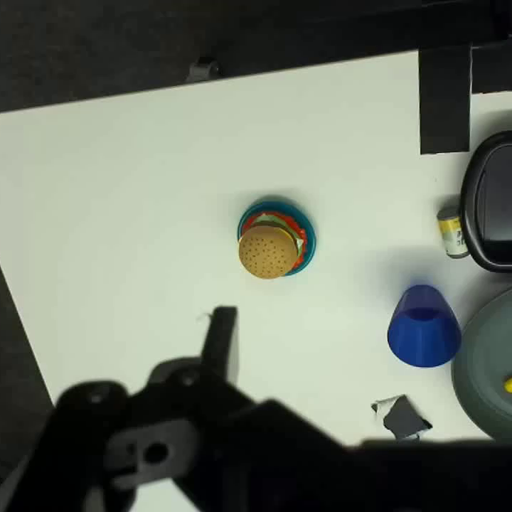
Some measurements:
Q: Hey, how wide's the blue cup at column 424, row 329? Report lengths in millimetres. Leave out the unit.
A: 79
